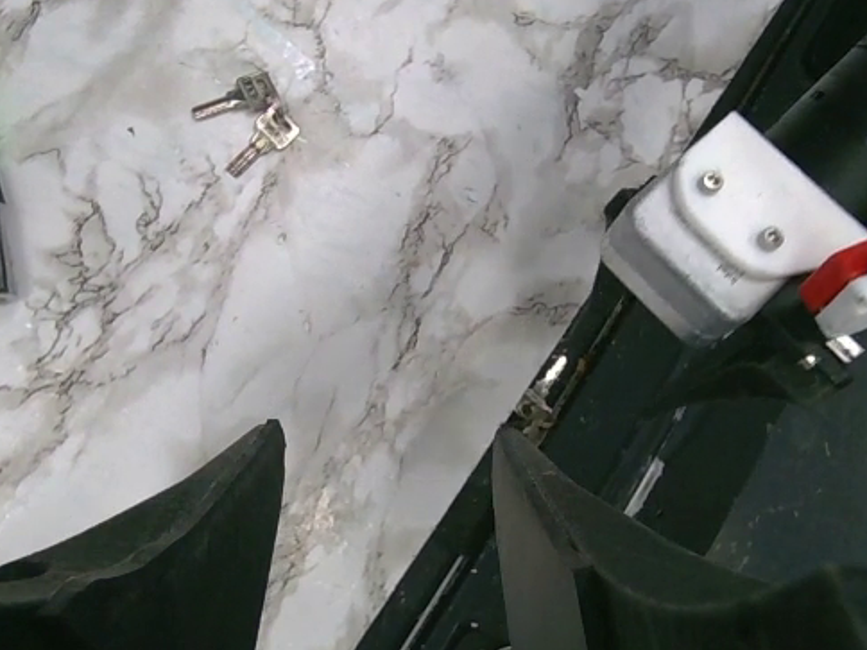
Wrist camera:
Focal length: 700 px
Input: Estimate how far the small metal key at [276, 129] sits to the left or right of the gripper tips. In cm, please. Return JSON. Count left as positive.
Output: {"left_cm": 6.3}
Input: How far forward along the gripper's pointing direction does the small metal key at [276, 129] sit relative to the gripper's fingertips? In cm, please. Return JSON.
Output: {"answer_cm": 22.2}
